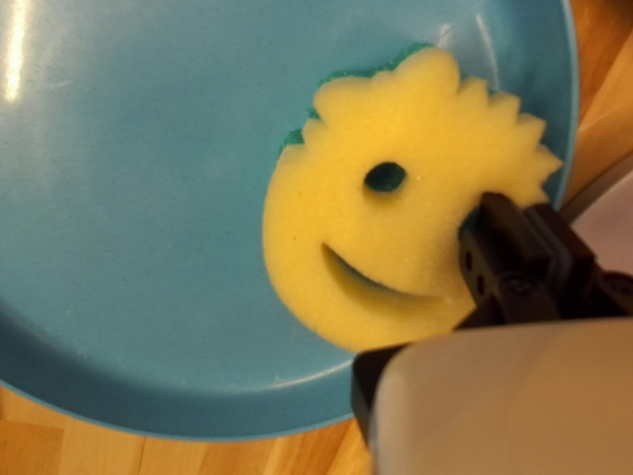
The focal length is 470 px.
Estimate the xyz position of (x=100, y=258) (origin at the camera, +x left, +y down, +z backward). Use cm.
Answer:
(8.9, 0.9, -19.2)

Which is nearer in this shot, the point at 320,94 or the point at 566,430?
the point at 566,430

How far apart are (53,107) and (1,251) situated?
65 millimetres

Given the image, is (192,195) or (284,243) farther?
(192,195)

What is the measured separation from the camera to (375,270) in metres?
0.159

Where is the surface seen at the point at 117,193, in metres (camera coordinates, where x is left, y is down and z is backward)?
(0.077, -0.017, -0.180)

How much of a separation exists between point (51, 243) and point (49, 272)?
14 mm

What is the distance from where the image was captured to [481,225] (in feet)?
0.497

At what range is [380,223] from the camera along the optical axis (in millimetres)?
153

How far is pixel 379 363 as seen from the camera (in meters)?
0.099

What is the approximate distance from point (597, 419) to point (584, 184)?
0.525ft

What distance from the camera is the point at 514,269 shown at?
12.2cm

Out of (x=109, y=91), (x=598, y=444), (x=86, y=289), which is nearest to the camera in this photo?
(x=598, y=444)

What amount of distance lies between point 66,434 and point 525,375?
245 millimetres

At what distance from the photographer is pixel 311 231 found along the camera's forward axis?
0.507 ft

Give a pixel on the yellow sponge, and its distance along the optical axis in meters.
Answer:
(326, 215), 0.152 meters

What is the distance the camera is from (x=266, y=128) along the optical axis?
17.3 cm

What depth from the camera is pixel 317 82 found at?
6.56 inches
